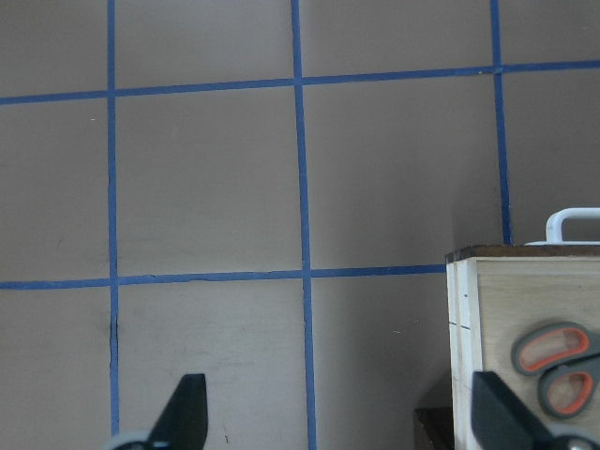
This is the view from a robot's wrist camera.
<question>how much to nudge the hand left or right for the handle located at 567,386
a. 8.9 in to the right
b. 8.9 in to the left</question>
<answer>a. 8.9 in to the right</answer>
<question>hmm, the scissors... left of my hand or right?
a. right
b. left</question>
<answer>a. right</answer>
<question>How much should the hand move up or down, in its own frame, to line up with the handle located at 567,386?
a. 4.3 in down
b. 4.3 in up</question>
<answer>a. 4.3 in down</answer>
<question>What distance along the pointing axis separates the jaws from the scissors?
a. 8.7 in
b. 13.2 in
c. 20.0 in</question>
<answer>a. 8.7 in</answer>
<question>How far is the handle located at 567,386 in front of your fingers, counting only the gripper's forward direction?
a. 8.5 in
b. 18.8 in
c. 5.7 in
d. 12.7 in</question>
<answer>a. 8.5 in</answer>
